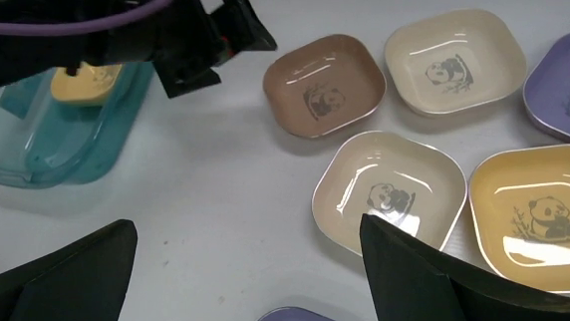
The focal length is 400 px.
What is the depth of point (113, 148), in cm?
56.5
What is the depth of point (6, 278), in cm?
8.9
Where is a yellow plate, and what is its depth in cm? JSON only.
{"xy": [523, 190], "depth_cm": 40.8}
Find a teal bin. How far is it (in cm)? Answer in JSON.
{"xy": [25, 141], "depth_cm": 65.1}
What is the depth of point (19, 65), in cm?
27.3
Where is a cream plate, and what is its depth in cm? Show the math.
Pixel: (386, 175)
Opposite edges: (328, 167), (451, 229)
Size in the image = sqrt((451 - 328)^2 + (229 - 167)^2) = 138 px
True size: about 14.6 cm
Distance from the camera = focal length * true size / size in the image = 400 * 14.6 / 138 = 42.3 cm
